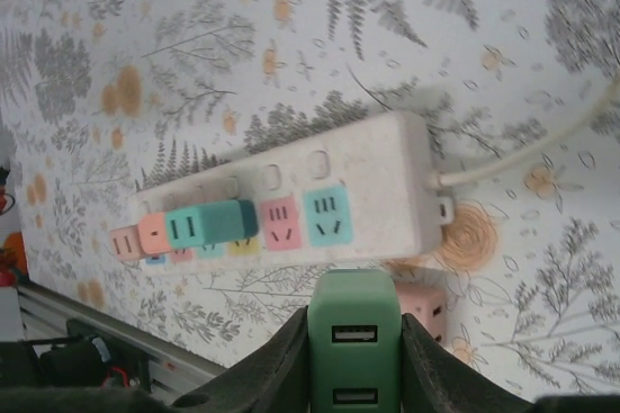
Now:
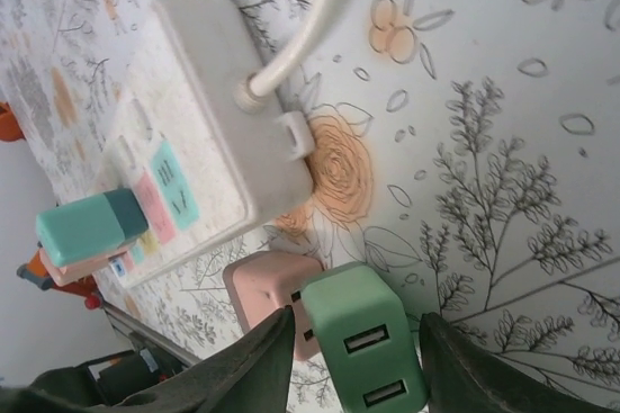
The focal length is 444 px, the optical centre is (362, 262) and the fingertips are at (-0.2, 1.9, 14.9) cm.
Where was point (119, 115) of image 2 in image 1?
[288, 153]
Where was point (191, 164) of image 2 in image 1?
[368, 209]
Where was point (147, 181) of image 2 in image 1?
[289, 203]
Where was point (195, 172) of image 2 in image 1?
[369, 214]
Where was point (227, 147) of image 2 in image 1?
[415, 209]
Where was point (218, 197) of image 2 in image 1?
[388, 235]
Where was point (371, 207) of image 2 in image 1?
[484, 265]
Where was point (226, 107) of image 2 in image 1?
[419, 185]
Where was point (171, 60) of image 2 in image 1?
[396, 149]
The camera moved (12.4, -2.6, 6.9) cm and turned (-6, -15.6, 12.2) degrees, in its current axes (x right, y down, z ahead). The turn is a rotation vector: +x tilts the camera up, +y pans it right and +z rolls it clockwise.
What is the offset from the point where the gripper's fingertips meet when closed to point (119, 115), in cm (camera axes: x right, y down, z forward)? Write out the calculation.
Same point in image 1: (288, 153)
Lens distortion: small
Without the rotation = (288, 153) rotated by (6, 15.6, -12.2) degrees = (382, 110)
Disparity in x = 382 - 119 = 263 px
Pixels from centre = 382 - 362 = 20 px
Depth = (focal length · move right - pixels from centre · move ahead) / disparity = (444 · 12.4 - 20 · 6.9) / 263 = (5505.6 - 138) / 263 = 5367.6 / 263 = 20.4 cm
Right of the camera ≈ -11.3 cm
Down from the camera ≈ -6.9 cm
From the fingertips = (right, down, depth) - fingertips = (-11.3, -6.9, 20.4) - (-0.2, 1.9, 14.9) = (-11.1, -8.8, 5.5) cm
Between the fingers? no
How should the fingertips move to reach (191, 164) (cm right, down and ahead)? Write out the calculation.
Same point in image 1: (368, 209)
Lens distortion: small
Without the rotation = (368, 209) rotated by (6, 15.6, -12.2) degrees = (475, 145)
Disparity in x = 475 - 191 = 284 px
Pixels from centre = 475 - 362 = 113 px
Depth = (focal length · move right - pixels from centre · move ahead) / disparity = (444 · 12.4 - 113 · 6.9) / 284 = (5505.6 - 779.7) / 284 = 4725.9 / 284 = 16.6 cm
Right of the camera = (x - centre x) · depth / focal length = (191 - 362) · 16.6 / 444 = -6.4 cm
Down from the camera = (y - centre y) · depth / focal length = (164 - 262) · 16.6 / 444 = -3.7 cm
From the fingertips = (right, down, depth) - fingertips = (-6.4, -3.7, 16.6) - (-0.2, 1.9, 14.9) = (-6.2, -5.6, 1.7) cm
Between the fingers? no
